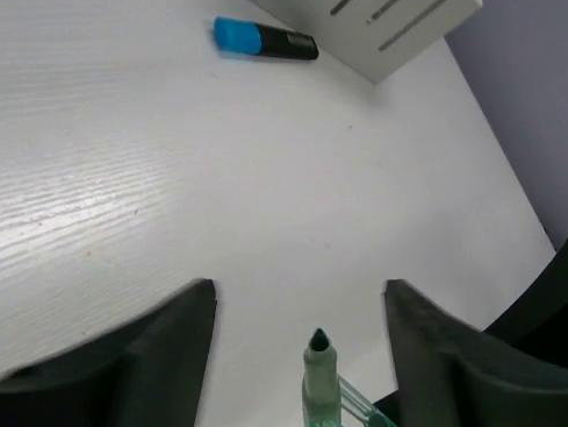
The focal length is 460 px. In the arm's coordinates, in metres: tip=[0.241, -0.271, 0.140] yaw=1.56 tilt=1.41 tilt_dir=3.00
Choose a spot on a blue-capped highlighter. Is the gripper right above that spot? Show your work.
Blue-capped highlighter: pixel (241, 36)
Going straight down, the gripper lands at: (152, 358)
Error right in the picture ≈ 0.019 m
Error up in the picture ≈ 0.240 m
Picture right, in the arm's axes = (cos(yaw), sin(yaw)) = (cos(1.56), sin(1.56)) = (0.011, 1.000)
Picture up, in the arm's axes = (-sin(yaw), cos(yaw)) = (-1.000, 0.011)
Move = error right · picture right + error up · picture up = 0.019 · (0.011, 1.000) + 0.240 · (-1.000, 0.011) = (-0.240, 0.022) m
Target = tip + move = (0.241, -0.271) + (-0.240, 0.022) = (0.001, -0.249) m
Length of the move = √((-0.240)² + 0.022²) = 0.241 m
Lined up (within 0.02 m)? 0.241 ≥ 0.02, so no
